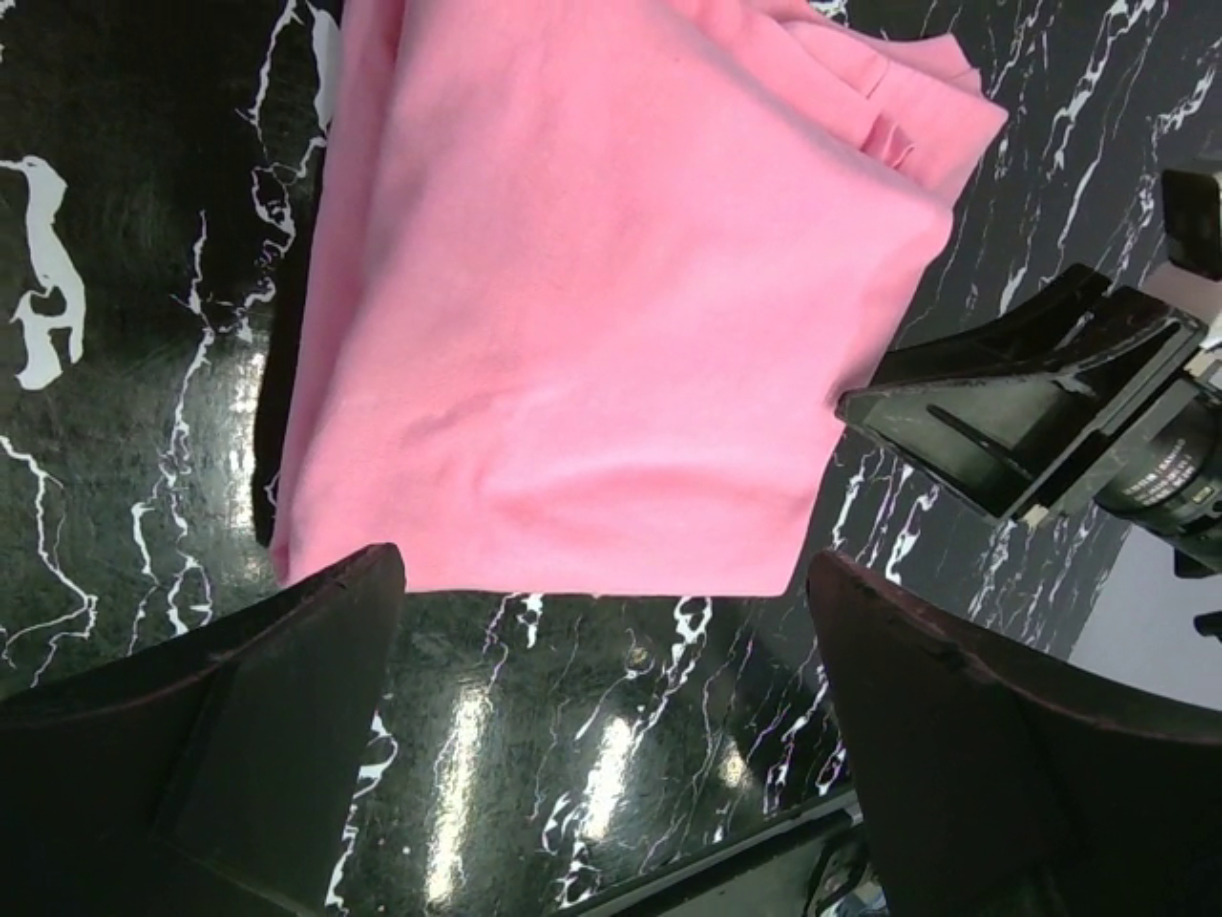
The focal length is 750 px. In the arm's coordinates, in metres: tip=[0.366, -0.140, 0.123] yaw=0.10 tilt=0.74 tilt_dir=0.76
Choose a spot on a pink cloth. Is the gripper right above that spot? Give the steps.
Pink cloth: pixel (625, 230)
Where the gripper would land: (440, 434)
Offset right in the image ≈ 0.061 m
Offset up in the image ≈ 0.051 m
Image right, in the arm's axes = (cos(yaw), sin(yaw)) = (cos(0.10), sin(0.10)) = (0.995, 0.100)
Image up, in the arm's axes = (-sin(yaw), cos(yaw)) = (-0.100, 0.995)
Move = offset right × image right + offset up × image up = 0.061 × (0.995, 0.100) + 0.051 × (-0.100, 0.995) = (0.056, 0.057) m
Target = tip + move = (0.366, -0.140) + (0.056, 0.057) = (0.422, -0.083) m
Distance to move = √(0.056² + 0.057²) = 0.080 m
Lined up (within 0.02 m)? 0.080 ≥ 0.02, so no
